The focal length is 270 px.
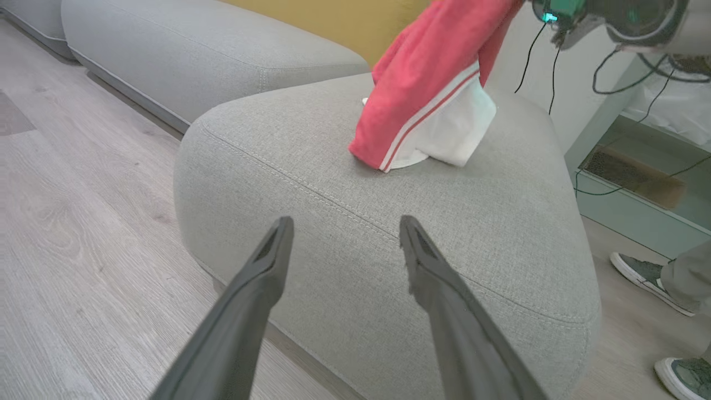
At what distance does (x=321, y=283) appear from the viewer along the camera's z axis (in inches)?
11.43

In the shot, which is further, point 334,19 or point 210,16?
point 334,19

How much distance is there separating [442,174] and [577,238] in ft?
0.562

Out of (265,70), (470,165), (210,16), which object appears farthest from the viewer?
(210,16)

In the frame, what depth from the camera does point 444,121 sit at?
309mm

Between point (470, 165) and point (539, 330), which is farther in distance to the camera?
point (470, 165)

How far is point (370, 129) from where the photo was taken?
28.1 centimetres

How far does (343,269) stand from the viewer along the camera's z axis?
273 millimetres

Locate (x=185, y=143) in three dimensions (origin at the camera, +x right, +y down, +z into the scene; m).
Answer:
(-0.230, -0.064, 0.368)

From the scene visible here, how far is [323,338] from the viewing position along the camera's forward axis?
1.062 ft

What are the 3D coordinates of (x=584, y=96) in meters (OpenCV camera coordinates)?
(0.972, -0.395, 1.104)

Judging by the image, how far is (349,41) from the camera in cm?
104.2

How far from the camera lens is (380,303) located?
26.3 cm

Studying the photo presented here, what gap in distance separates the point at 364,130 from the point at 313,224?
0.111m

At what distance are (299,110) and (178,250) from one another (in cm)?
41.8

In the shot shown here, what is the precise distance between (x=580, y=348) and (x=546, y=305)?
0.161ft

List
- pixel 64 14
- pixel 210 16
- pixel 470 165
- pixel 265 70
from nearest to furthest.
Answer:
pixel 470 165, pixel 265 70, pixel 210 16, pixel 64 14

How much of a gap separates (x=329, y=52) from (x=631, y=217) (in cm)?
135.2

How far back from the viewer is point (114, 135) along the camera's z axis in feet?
2.705

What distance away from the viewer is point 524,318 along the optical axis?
23.5 centimetres

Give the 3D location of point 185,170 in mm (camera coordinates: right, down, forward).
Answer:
(-227, -27, 364)

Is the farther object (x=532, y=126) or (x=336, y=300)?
(x=532, y=126)

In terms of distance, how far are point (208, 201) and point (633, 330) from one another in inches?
41.87
